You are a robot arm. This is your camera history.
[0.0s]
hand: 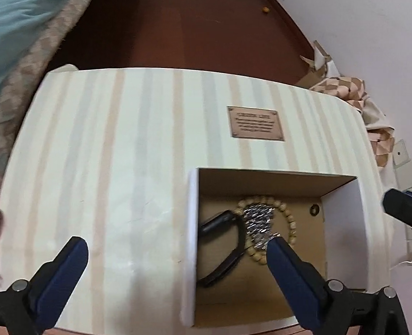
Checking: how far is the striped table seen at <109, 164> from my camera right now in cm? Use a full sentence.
The striped table seen at <109, 164> has a depth from the camera of 23.3 cm.

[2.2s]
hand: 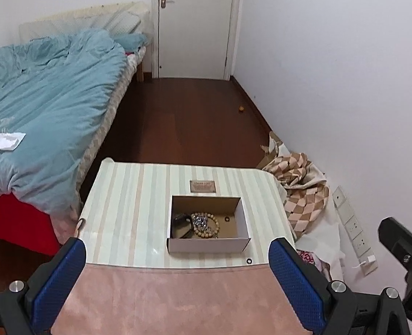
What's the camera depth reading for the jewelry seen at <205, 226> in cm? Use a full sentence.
The range from the camera to the jewelry seen at <205, 226> is 55.2 cm.

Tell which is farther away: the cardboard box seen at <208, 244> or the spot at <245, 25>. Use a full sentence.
From the camera's viewpoint, the farther of the cardboard box seen at <208, 244> and the spot at <245, 25> is the spot at <245, 25>.

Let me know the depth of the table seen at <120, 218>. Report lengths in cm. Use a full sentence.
As far as I can tell, the table seen at <120, 218> is 53.6 cm from the camera.

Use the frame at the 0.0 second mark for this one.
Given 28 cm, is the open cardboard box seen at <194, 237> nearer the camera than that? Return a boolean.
true

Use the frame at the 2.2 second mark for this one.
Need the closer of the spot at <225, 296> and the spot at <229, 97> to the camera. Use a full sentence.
In the comparison between the spot at <225, 296> and the spot at <229, 97>, the closer to the camera is the spot at <225, 296>.

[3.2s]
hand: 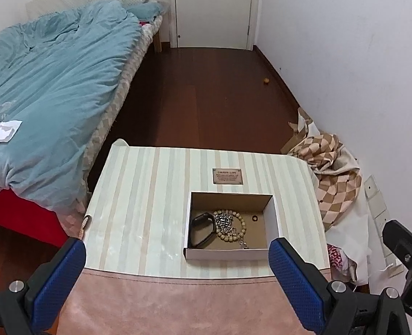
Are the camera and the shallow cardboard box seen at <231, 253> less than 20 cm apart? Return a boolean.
false

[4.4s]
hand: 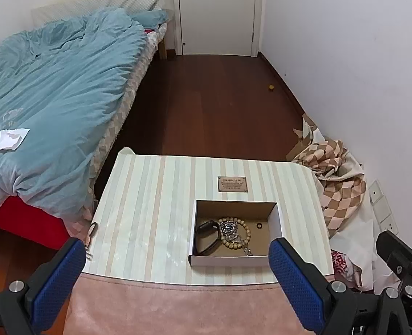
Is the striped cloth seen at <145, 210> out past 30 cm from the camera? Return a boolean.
true

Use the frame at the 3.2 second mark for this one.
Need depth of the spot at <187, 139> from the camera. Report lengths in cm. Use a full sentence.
The camera is separated from the spot at <187, 139> by 128.6 cm.

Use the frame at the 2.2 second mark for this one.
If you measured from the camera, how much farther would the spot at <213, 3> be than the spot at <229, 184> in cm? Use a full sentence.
The spot at <213, 3> sits deeper in the scene than the spot at <229, 184>, by 124.6 cm.

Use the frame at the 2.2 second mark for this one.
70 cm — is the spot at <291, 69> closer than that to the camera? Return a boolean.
false

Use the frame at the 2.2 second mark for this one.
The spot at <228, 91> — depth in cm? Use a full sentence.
The spot at <228, 91> has a depth from the camera of 236.1 cm.

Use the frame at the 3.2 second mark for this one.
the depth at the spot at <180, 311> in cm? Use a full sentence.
Seen from the camera, the spot at <180, 311> lies at a depth of 35.2 cm.

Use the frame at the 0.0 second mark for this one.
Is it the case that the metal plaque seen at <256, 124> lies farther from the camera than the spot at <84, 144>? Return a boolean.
true

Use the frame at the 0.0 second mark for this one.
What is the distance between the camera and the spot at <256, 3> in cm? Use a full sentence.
As far as I can tell, the spot at <256, 3> is 135.0 cm from the camera.

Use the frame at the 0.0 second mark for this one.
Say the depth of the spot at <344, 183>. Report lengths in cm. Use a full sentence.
Along the camera's viewing axis, the spot at <344, 183> is 21.4 cm out.

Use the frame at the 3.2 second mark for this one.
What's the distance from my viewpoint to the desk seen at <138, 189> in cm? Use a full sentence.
The desk seen at <138, 189> sits 52.0 cm from the camera.

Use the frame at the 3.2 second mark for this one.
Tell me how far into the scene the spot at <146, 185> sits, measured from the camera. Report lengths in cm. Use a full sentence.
Measured from the camera, the spot at <146, 185> is 52.9 cm away.

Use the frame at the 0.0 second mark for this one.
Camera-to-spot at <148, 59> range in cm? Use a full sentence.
The range from the camera to the spot at <148, 59> is 91.3 cm.

